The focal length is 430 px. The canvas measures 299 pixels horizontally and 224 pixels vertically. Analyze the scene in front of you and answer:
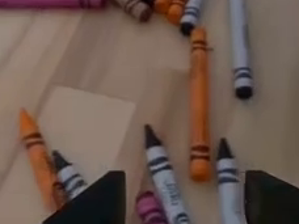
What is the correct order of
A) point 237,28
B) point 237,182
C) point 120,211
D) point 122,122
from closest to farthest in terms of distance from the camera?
point 120,211 < point 237,182 < point 122,122 < point 237,28

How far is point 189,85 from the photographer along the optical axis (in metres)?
0.210

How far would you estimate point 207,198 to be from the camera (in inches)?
6.99

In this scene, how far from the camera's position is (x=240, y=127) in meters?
0.197

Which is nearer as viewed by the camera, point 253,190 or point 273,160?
point 253,190

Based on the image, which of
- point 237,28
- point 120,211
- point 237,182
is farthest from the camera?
point 237,28

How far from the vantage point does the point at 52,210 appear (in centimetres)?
17.2

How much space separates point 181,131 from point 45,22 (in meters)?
0.100

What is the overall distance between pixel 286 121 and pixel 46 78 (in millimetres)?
119

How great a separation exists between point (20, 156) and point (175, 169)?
69 millimetres

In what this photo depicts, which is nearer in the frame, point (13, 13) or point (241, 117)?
point (241, 117)

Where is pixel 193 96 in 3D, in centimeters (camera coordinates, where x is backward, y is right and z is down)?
(-20.1, 2.1, -0.7)

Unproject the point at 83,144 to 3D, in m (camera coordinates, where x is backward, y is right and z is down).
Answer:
(-0.193, -0.030, 0.015)

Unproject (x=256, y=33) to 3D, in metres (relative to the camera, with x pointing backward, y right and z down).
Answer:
(-0.229, 0.058, -0.042)

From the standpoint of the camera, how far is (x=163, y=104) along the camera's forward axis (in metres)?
0.205

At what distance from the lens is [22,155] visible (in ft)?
0.625

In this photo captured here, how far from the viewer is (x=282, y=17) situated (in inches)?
9.25

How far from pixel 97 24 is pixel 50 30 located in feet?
0.085

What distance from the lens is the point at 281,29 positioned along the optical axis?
0.755 feet

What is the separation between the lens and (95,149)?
0.192 m

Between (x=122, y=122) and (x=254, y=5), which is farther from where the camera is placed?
(x=254, y=5)

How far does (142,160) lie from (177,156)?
16 millimetres
